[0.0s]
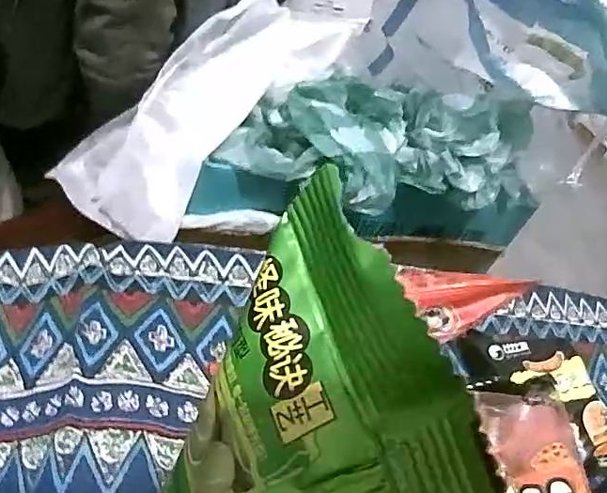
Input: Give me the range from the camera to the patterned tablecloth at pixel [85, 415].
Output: approximately 242 mm
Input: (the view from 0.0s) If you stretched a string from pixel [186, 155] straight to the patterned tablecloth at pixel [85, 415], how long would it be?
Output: approximately 244 mm
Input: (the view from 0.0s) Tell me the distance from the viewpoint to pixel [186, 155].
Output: approximately 437 mm
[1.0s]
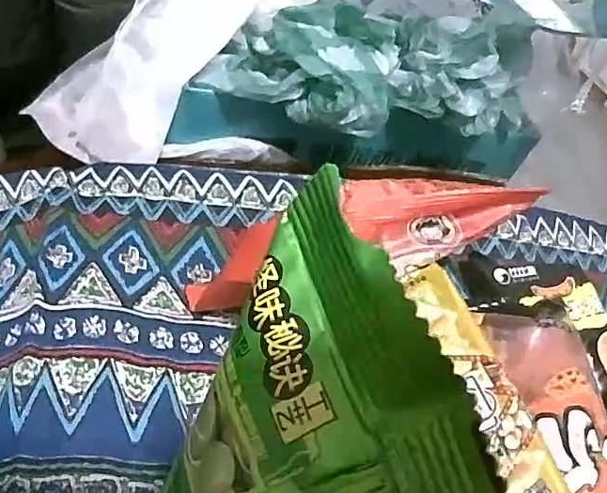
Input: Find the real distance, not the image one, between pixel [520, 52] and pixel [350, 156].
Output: approximately 174 mm
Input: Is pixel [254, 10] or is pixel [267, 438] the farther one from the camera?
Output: pixel [254, 10]
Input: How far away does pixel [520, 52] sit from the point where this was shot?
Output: approximately 448 mm
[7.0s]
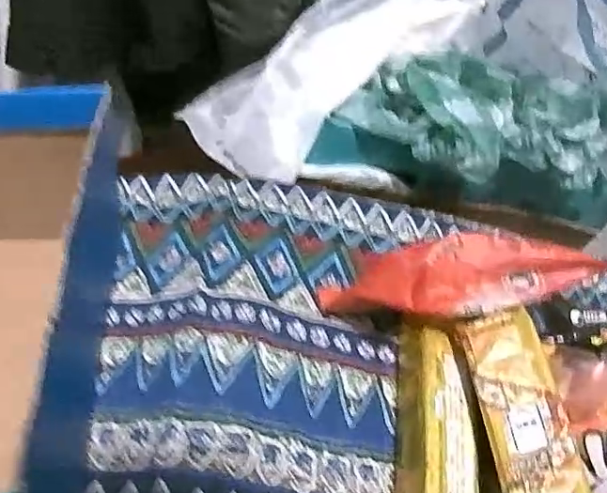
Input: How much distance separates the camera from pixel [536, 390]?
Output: approximately 258 mm
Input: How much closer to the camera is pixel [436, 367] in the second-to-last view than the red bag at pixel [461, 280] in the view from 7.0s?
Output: 229 mm
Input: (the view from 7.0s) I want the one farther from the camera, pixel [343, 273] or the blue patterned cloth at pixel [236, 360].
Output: pixel [343, 273]
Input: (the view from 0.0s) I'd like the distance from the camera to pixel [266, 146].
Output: approximately 448 mm
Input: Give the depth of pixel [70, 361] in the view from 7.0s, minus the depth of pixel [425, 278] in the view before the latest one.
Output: -36 mm
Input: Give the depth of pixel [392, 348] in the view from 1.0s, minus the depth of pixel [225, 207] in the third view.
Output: -289 mm
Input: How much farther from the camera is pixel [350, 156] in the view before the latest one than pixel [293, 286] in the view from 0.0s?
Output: 404 mm
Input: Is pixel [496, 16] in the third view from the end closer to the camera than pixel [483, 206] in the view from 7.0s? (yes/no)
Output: yes
